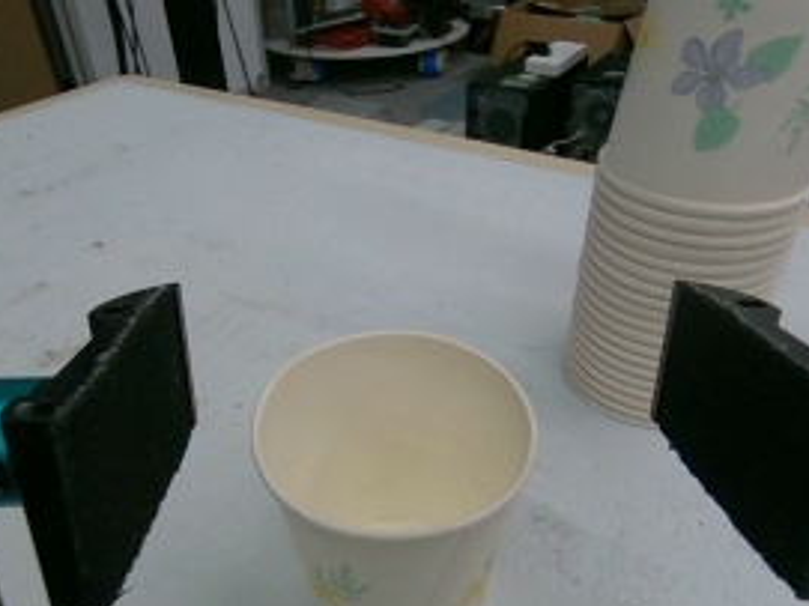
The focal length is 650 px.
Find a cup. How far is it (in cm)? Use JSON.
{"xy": [398, 494], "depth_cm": 21.4}
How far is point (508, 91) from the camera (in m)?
1.557
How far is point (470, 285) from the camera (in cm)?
35.5
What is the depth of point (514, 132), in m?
1.603
